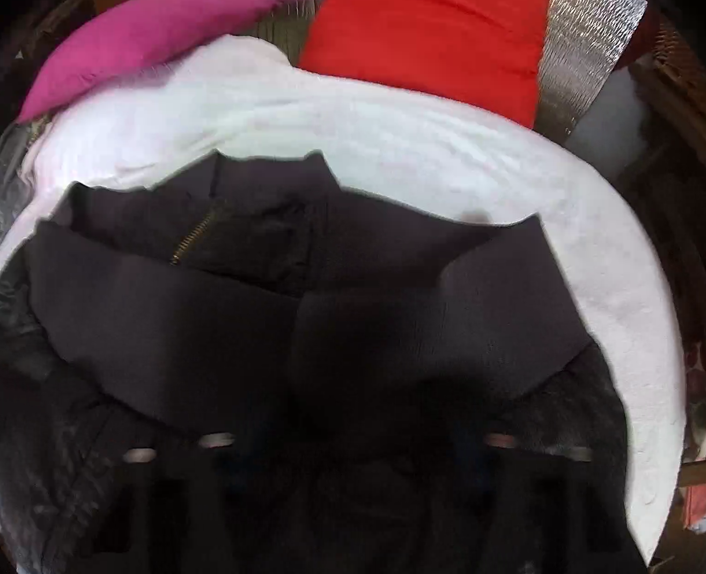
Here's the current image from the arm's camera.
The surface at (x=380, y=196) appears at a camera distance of 178 mm.
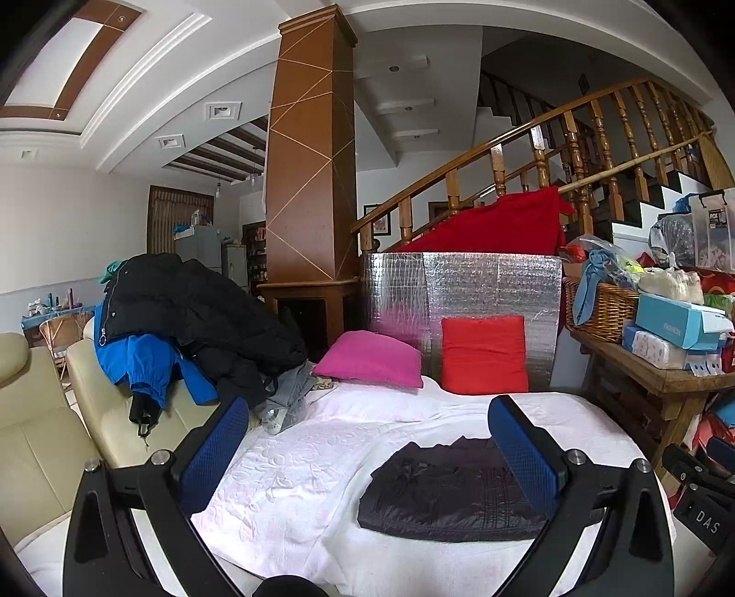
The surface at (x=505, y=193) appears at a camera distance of 1231 mm.
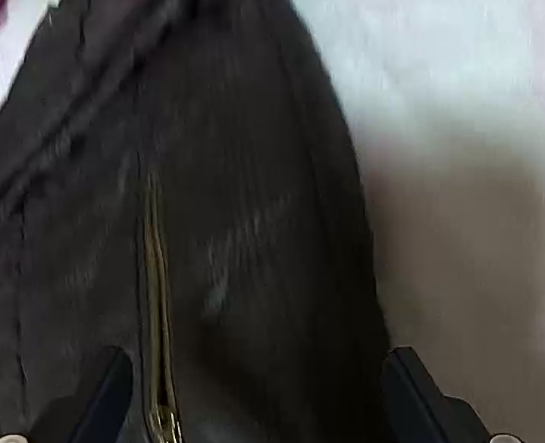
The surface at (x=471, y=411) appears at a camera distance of 84 mm.
